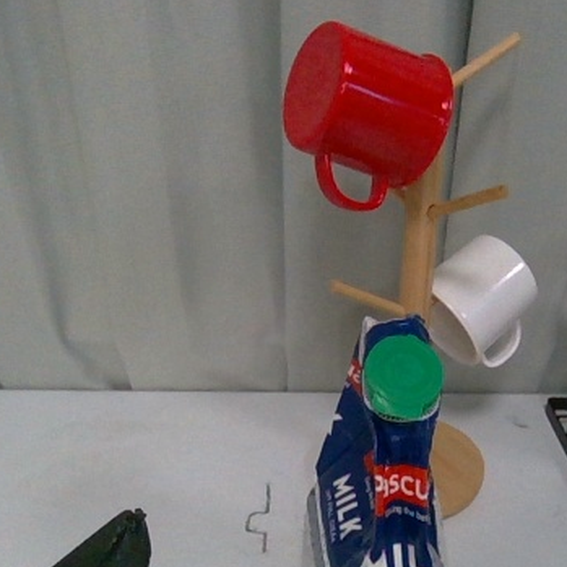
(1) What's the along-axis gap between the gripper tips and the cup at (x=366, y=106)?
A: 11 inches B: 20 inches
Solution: A
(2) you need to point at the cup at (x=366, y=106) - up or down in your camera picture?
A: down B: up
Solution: B
